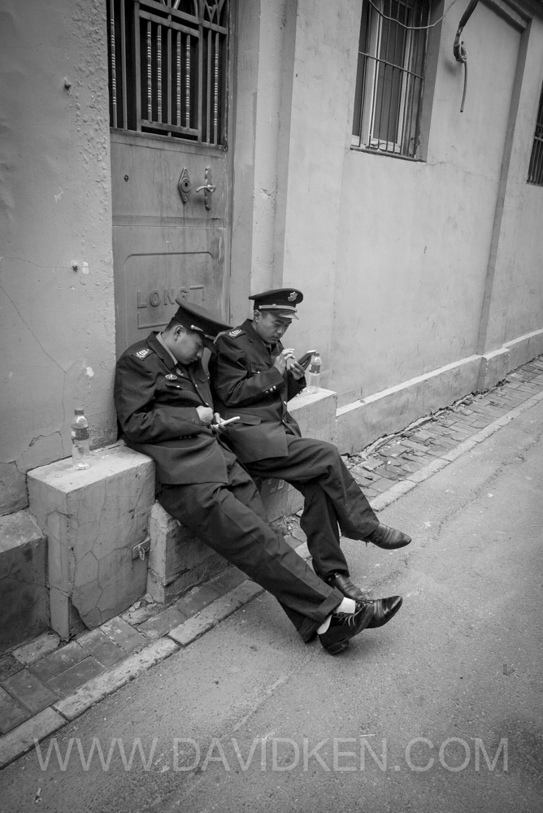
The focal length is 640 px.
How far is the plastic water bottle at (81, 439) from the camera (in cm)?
347.1
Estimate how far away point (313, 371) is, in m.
5.156
